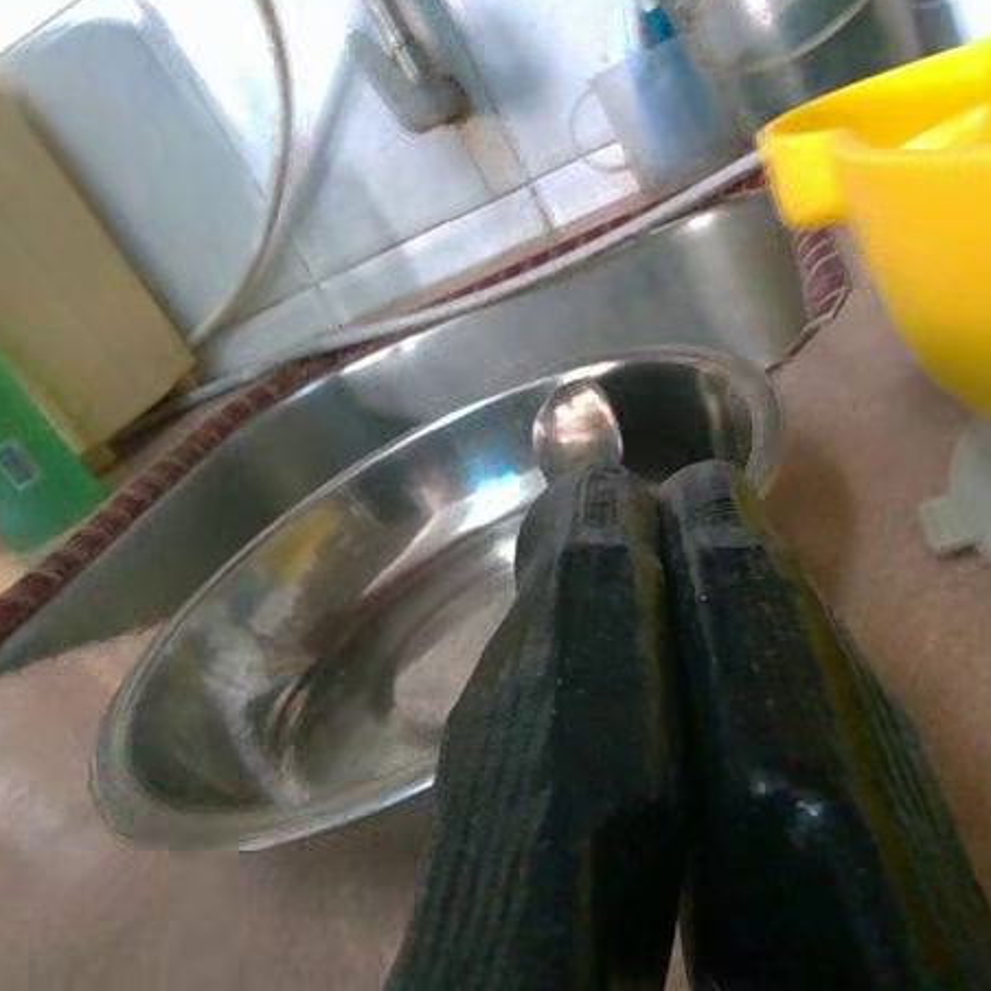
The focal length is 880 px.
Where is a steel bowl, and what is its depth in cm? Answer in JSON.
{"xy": [286, 707], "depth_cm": 21.2}
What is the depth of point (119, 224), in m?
0.682
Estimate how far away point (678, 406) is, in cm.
21.3
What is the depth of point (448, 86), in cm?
56.9
